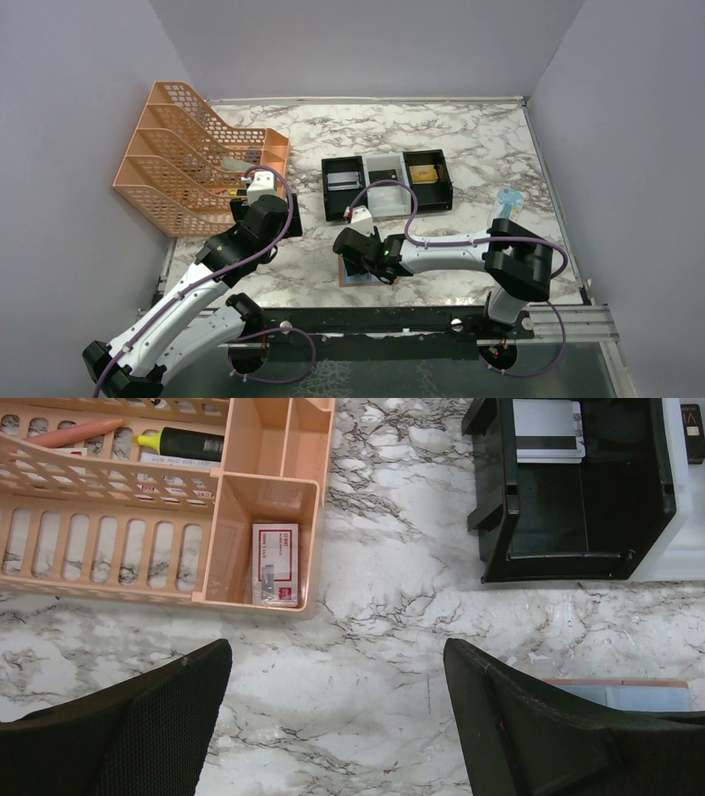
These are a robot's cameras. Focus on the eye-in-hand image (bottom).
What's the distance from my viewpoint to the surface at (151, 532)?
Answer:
Its depth is about 0.311 m.
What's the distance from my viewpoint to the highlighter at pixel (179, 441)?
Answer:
Its depth is about 0.303 m.
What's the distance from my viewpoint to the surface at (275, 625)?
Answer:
Its depth is about 0.310 m.
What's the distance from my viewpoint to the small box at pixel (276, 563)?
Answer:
Its depth is about 0.298 m.
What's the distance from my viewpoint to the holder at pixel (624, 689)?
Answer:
Its depth is about 0.305 m.
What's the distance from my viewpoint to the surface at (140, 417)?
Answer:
Its depth is about 0.319 m.
